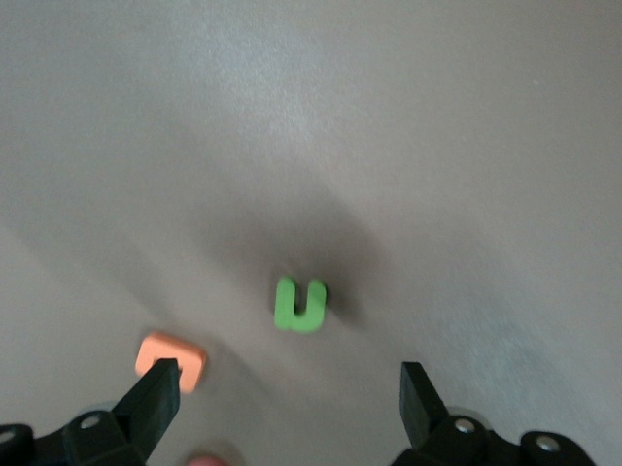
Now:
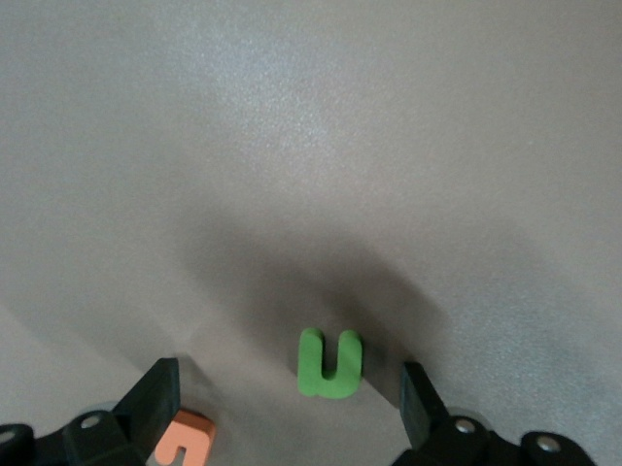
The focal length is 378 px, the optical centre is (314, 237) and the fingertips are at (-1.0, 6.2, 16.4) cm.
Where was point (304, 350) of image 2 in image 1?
[281, 294]
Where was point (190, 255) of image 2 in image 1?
[192, 214]
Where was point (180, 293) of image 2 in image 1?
[180, 244]
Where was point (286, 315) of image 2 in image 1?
[267, 263]
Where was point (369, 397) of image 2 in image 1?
[331, 332]
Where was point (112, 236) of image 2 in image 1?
[127, 194]
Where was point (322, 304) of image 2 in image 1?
[297, 257]
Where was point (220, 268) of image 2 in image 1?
[216, 225]
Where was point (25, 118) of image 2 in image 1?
[59, 94]
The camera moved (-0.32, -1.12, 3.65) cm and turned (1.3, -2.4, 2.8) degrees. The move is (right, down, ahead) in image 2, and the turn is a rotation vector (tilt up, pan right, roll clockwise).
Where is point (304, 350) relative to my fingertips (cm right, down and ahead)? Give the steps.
In image 1: (281, 294)
Lens distortion: small
Without the rotation = (281, 294) rotated by (-1.3, 2.4, -2.8) degrees = (300, 304)
Shift in y = 304 - 350 = -46 px
Pixels from centre = 304 - 237 = 67 px
Depth = (focal length * move down - pixels from centre * move ahead) / shift = (378 * (-1.12) - 67 * 3.65) / (-46) = (-423.36 - 244.55) / (-46) = -667.91 / (-46) = 14.5 cm
Right of the camera = (x - centre x) * depth / focal length = (304 - 314) * 14.5 / 378 = -0.4 cm
Down from the camera = (y - centre y) * depth / focal length = (350 - 237) * 14.5 / 378 = 4.3 cm
From the fingertips = (right, down, depth) - fingertips = (-0.4, 4.3, 14.5) - (-1.0, 6.2, 16.4) = (0.6, -1.9, -1.9) cm
Between the fingers? no
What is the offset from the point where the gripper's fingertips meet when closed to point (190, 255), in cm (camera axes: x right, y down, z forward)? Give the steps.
In image 1: (192, 214)
Lens distortion: small
Without the rotation = (192, 214) rotated by (-1.3, 2.4, -2.8) degrees = (209, 228)
Shift in y = 228 - 255 = -27 px
Pixels from centre = 228 - 237 = -9 px
Depth = (focal length * move down - pixels from centre * move ahead) / shift = (378 * (-1.12) - (-9) * 3.65) / (-27) = (-423.36 - (-32.85)) / (-27) = -390.51 / (-27) = 14.5 cm
Right of the camera = (x - centre x) * depth / focal length = (190 - 314) * 14.5 / 378 = -4.8 cm
Down from the camera = (y - centre y) * depth / focal length = (255 - 237) * 14.5 / 378 = 0.7 cm
From the fingertips = (right, down, depth) - fingertips = (-4.8, 0.7, 14.5) - (-1.0, 6.2, 16.4) = (-3.8, -5.5, -1.9) cm
Between the fingers? no
